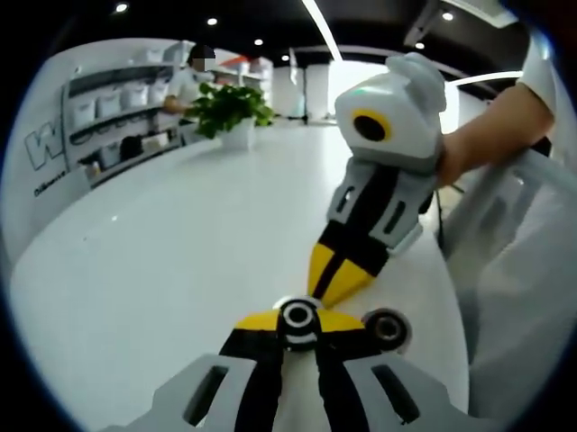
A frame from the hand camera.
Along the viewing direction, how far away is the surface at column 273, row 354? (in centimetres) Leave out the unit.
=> 6.2
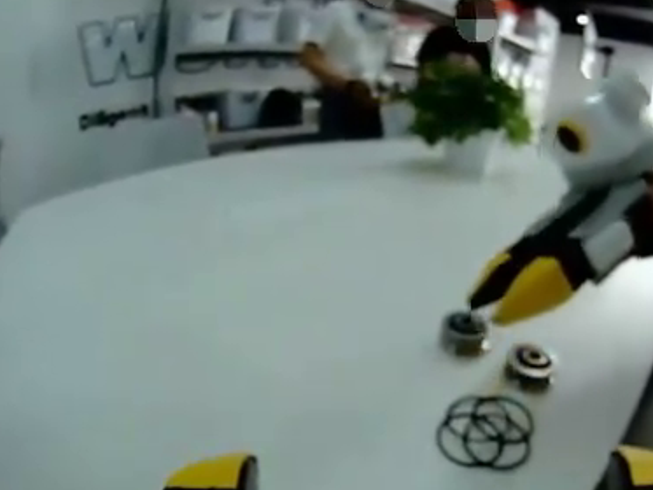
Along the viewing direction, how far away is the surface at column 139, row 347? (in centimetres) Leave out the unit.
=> 29.8
